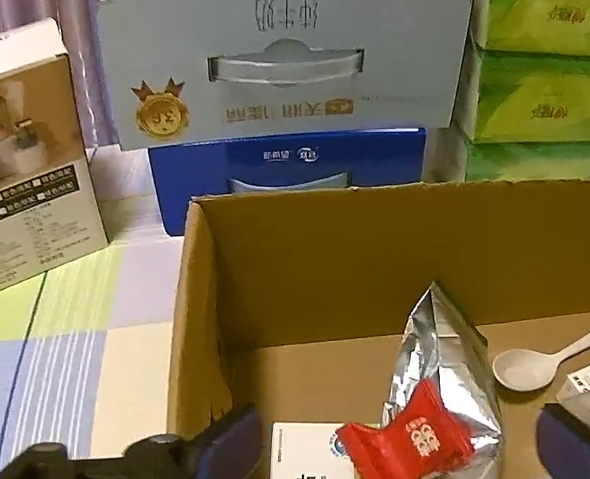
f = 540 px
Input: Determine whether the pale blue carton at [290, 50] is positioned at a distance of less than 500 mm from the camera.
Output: yep
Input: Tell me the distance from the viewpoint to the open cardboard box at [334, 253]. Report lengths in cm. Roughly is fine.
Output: 32
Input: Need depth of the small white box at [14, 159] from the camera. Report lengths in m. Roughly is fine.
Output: 0.38
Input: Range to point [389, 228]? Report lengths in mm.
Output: 309
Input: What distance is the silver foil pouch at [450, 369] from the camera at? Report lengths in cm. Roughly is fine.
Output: 28
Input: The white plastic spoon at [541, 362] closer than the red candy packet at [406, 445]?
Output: nope
